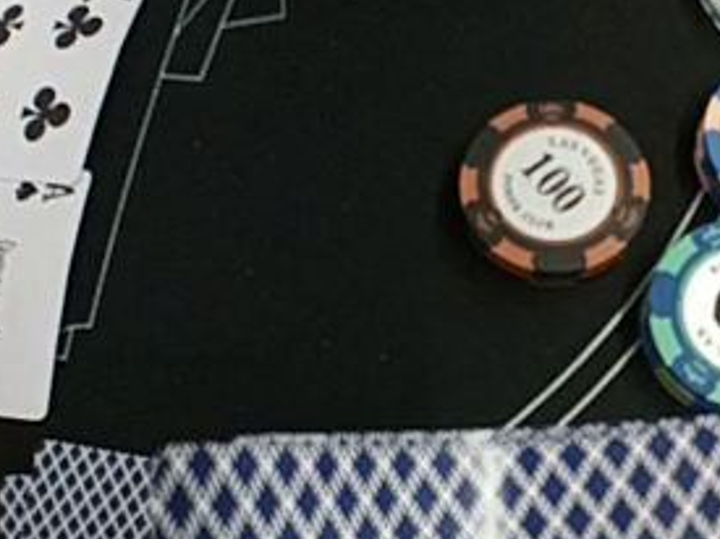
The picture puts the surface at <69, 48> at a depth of 224 mm.
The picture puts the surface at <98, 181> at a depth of 209 mm.
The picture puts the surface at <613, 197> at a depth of 176 mm.
